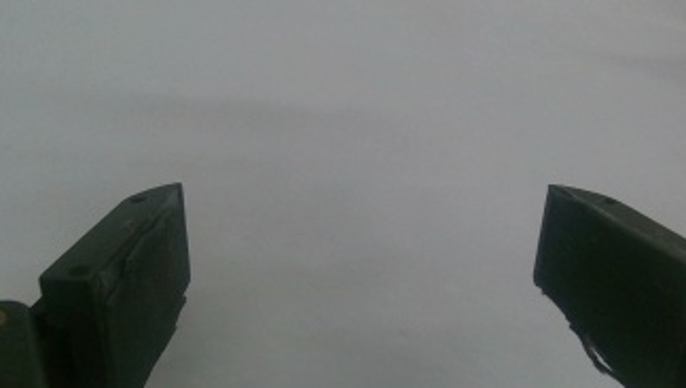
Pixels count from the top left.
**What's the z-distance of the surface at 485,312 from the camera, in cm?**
13.7

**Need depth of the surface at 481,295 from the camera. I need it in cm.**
14.0

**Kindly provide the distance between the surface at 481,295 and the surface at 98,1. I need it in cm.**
16.6

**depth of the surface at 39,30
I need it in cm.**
14.9

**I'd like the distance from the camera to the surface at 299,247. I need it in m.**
0.133

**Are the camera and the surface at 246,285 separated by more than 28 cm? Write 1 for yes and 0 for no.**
0

